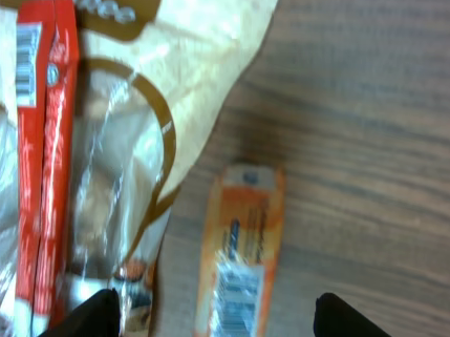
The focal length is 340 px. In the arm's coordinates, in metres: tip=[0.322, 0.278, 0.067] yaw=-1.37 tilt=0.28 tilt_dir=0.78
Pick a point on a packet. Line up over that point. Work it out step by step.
Packet: pixel (245, 207)
Going straight down, the gripper lands at: (229, 276)
Error right in the image ≈ 0.005 m
Error up in the image ≈ 0.024 m
Image right, in the arm's axes = (cos(yaw), sin(yaw)) = (cos(-1.37), sin(-1.37)) = (0.199, -0.980)
Image up, in the arm's axes = (-sin(yaw), cos(yaw)) = (0.980, 0.199)
Move = error right · image right + error up · image up = 0.005 · (0.199, -0.980) + 0.024 · (0.980, 0.199) = (0.025, 0.000) m
Target = tip + move = (0.322, 0.278) + (0.025, 0.000) = (0.347, 0.278) m
Length of the move = √(0.025² + 0.000²) = 0.025 m
Lined up before moving (within 0.02 m)? 0.025 ≥ 0.02, so no
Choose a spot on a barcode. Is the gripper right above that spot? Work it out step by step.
Barcode: pixel (28, 32)
Going straight down, the gripper lands at: (229, 276)
Error right in the image ≈ -0.082 m
Error up in the image ≈ 0.086 m
Image right, in the arm's axes = (cos(yaw), sin(yaw)) = (cos(-1.37), sin(-1.37)) = (0.199, -0.980)
Image up, in the arm's axes = (-sin(yaw), cos(yaw)) = (0.980, 0.199)
Move = error right · image right + error up · image up = -0.082 · (0.199, -0.980) + 0.086 · (0.980, 0.199) = (0.068, 0.097) m
Target = tip + move = (0.322, 0.278) + (0.068, 0.097) = (0.390, 0.375) m
Length of the move = √(0.068² + 0.097²) = 0.118 m
Lined up (within 0.02 m)? 0.118 ≥ 0.02, so no
